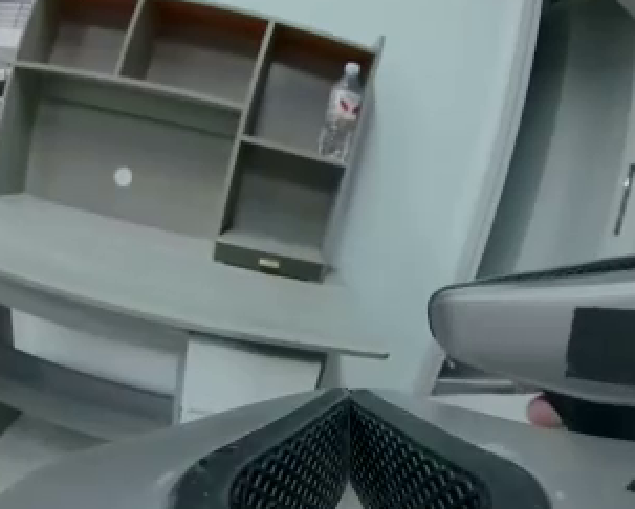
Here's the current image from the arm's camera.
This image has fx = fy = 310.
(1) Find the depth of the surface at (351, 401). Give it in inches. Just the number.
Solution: 4.1
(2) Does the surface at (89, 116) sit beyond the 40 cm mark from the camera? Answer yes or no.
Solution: Yes
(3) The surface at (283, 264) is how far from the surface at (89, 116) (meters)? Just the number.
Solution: 0.639
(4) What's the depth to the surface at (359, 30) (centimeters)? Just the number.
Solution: 71.9
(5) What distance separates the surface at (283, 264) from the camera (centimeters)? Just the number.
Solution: 66.7
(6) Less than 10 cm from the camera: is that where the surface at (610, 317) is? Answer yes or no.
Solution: Yes
